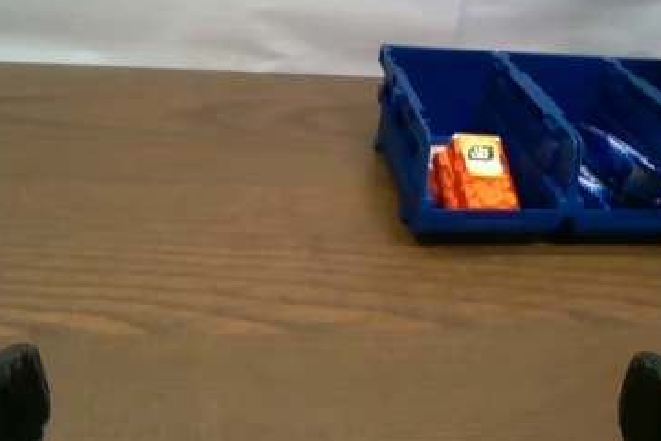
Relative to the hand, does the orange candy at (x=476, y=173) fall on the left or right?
right
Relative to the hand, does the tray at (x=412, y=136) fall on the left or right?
right
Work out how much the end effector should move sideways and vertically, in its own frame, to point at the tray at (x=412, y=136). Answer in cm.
right 4.1 / down 8.4
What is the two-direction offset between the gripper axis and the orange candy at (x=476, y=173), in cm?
right 8.4 / down 10.7
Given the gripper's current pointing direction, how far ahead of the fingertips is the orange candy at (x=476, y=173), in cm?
28.8
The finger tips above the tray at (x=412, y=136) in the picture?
no
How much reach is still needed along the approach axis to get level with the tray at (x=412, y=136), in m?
0.294
